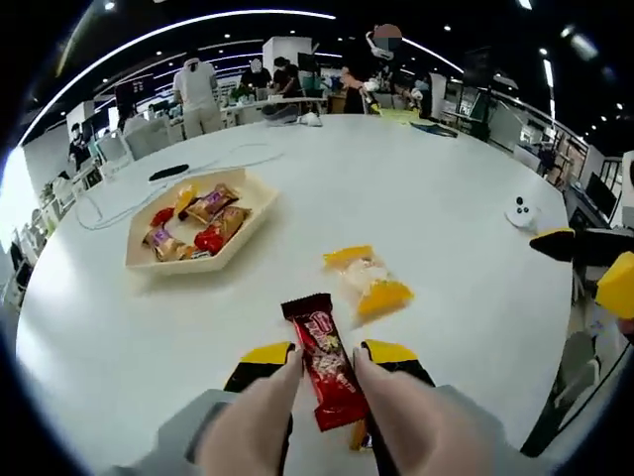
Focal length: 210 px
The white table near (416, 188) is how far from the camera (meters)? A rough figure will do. approximately 0.32 m
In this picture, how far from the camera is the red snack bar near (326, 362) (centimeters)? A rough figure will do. approximately 11 cm
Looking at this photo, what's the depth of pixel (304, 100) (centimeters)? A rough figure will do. approximately 260 cm
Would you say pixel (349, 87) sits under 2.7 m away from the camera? yes
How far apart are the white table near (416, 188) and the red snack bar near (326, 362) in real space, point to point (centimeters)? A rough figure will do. approximately 30 cm
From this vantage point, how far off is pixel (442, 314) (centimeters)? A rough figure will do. approximately 15 cm
